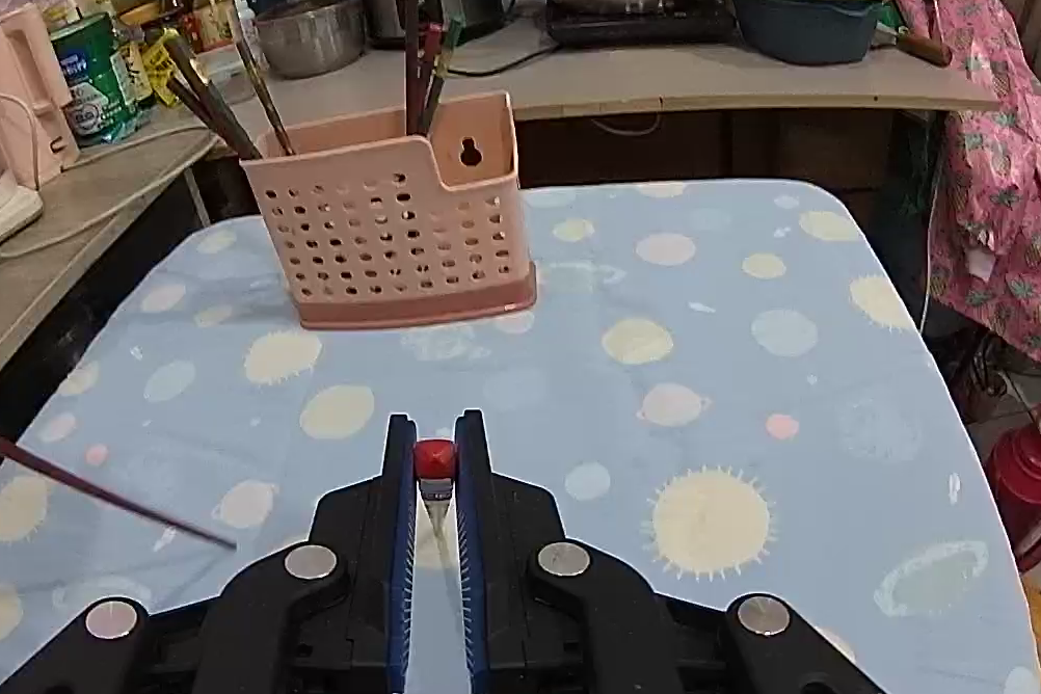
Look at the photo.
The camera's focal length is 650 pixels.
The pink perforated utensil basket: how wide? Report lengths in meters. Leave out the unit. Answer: 0.180
